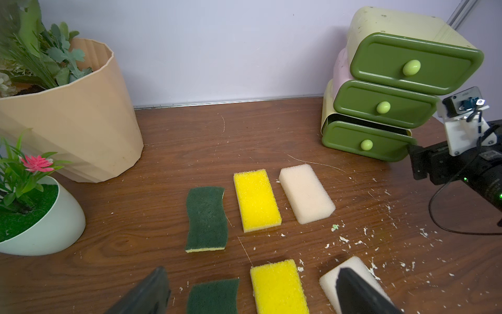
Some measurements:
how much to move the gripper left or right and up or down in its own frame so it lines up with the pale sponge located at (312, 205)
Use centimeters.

It's 11.7cm right and 11.9cm down in the gripper's frame.

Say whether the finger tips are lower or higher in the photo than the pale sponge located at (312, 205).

In the photo, the finger tips appear lower than the pale sponge located at (312, 205).

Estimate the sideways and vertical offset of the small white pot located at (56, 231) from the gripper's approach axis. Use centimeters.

Move 27.5cm left and 9.6cm down.

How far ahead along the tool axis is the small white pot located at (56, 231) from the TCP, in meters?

Estimated 0.122m.

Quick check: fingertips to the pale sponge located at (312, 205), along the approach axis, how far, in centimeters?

Around 20.6cm to go.

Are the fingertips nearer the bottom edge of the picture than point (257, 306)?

No.

